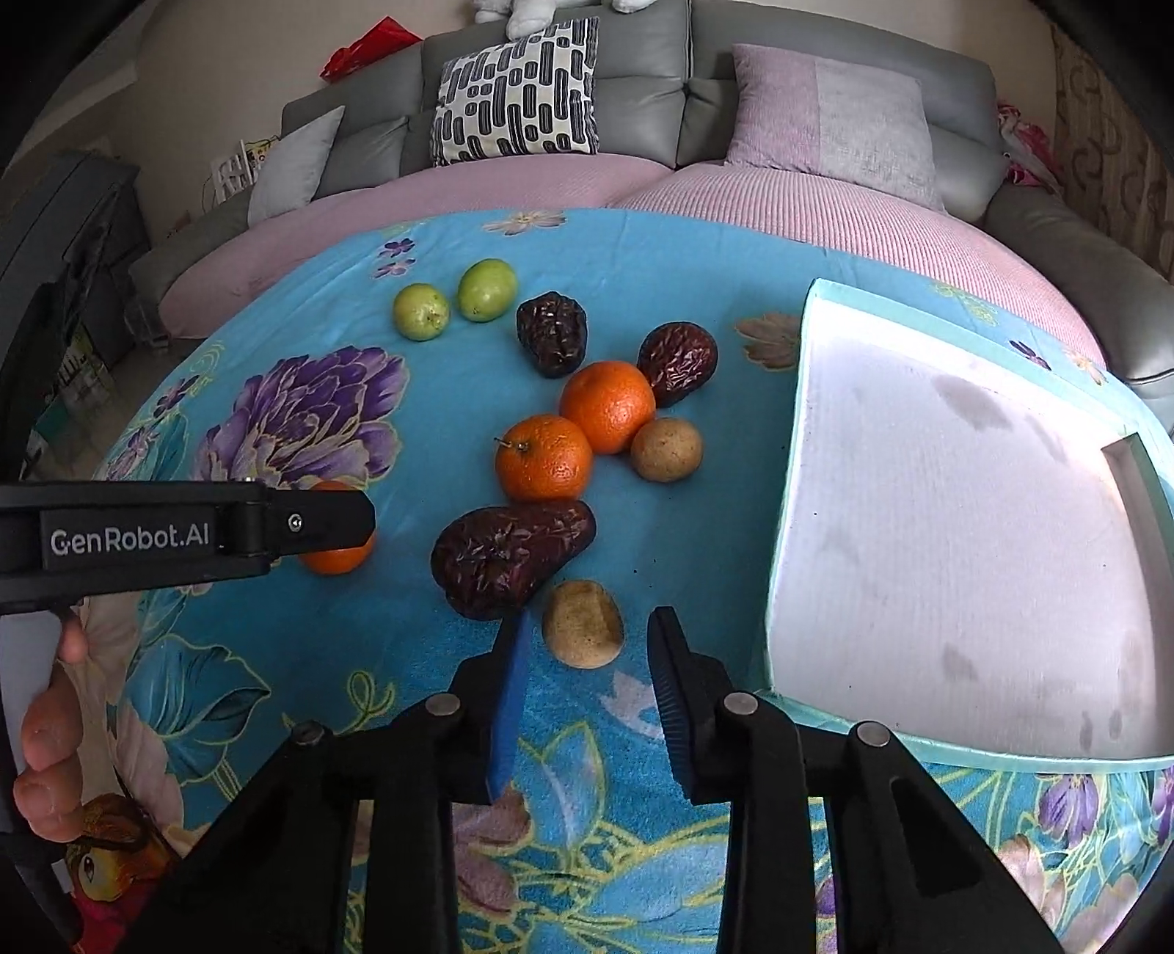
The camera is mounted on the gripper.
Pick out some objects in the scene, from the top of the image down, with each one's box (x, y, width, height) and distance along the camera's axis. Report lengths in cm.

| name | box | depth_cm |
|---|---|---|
| light gray pillow | [314, 117, 94, 82] | 91.7 |
| dark red dried date | [517, 291, 71, 87] | 21.0 |
| dark red dried date | [637, 321, 81, 87] | 18.3 |
| dark red dried date | [430, 500, 166, 120] | 12.9 |

